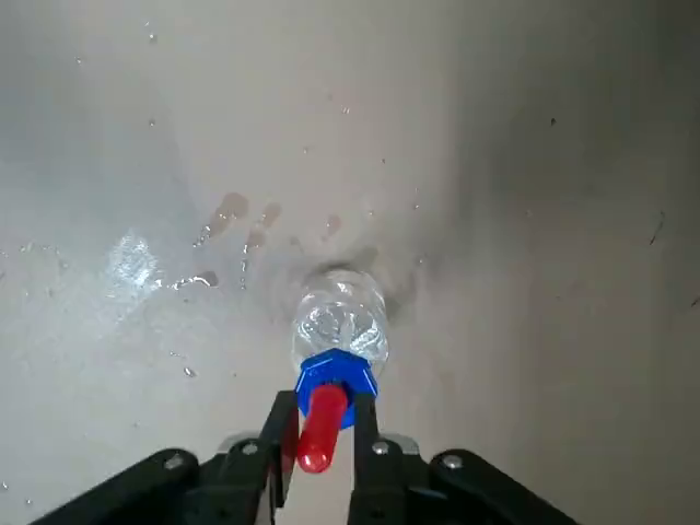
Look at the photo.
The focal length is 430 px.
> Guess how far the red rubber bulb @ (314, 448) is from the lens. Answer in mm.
About 143mm.
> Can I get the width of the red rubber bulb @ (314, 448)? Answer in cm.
About 1.3cm.
